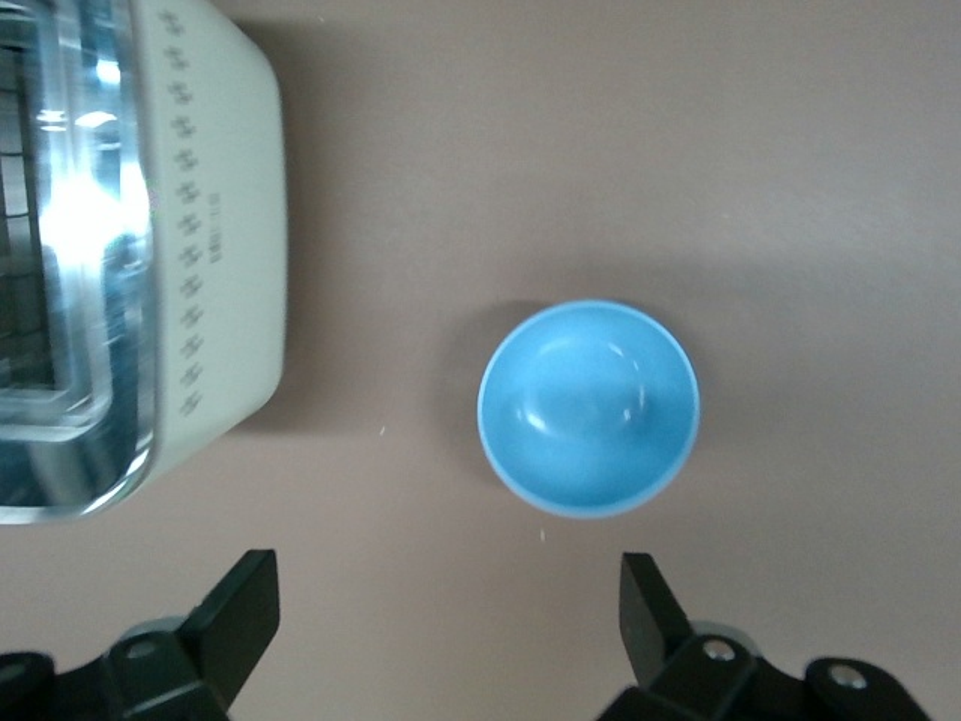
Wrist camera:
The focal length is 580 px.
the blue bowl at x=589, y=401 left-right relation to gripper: Right.
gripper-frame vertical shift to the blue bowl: 1.9 centimeters up.
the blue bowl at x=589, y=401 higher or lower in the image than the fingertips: Higher.
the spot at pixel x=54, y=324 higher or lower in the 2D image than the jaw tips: Higher.
